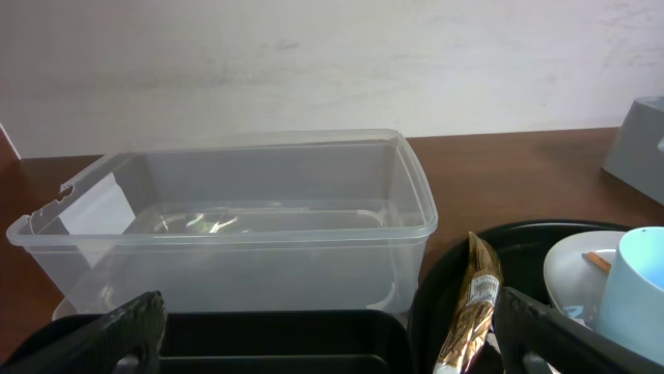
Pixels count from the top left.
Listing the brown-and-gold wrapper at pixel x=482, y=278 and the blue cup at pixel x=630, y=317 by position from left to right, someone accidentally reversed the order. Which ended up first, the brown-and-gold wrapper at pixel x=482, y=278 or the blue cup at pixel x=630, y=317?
The blue cup
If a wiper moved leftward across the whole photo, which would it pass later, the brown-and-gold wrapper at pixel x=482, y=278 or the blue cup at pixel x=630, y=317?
The brown-and-gold wrapper
